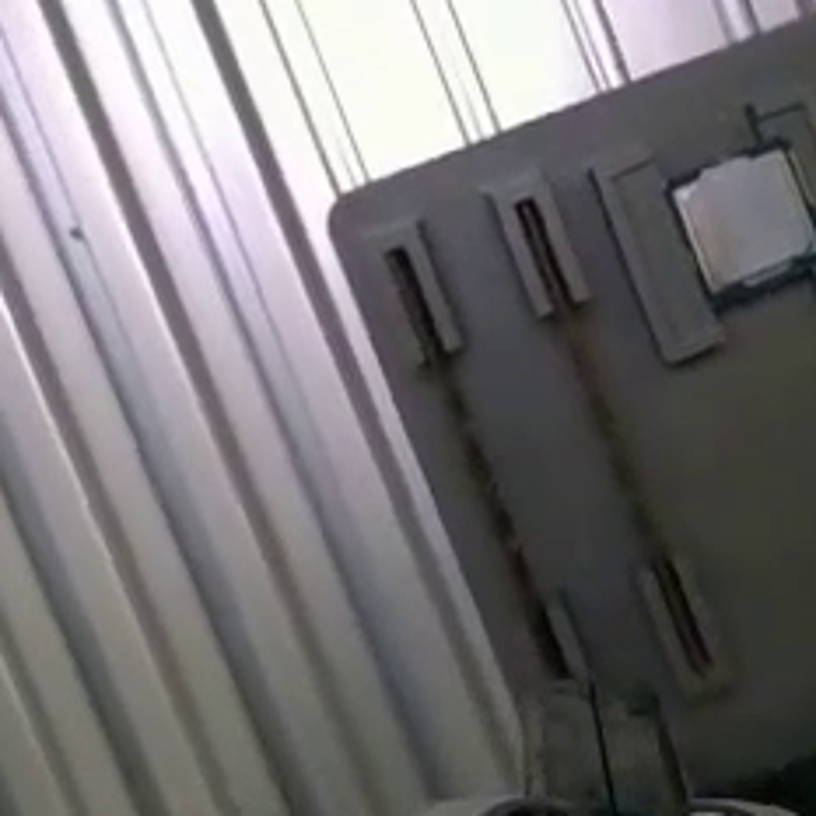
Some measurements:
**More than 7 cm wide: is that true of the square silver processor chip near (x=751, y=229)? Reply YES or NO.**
NO.

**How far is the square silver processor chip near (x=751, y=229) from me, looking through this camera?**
Roughly 0.371 m.

